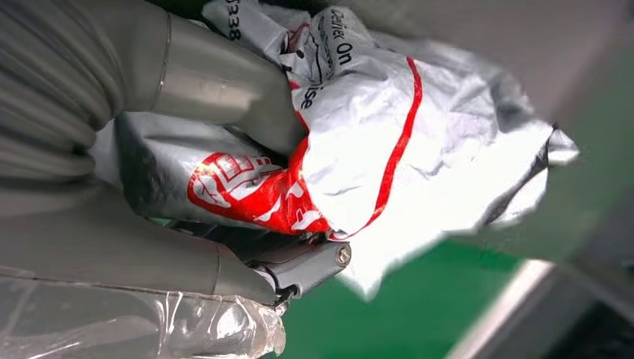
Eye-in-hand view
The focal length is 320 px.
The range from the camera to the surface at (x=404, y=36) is 213mm.
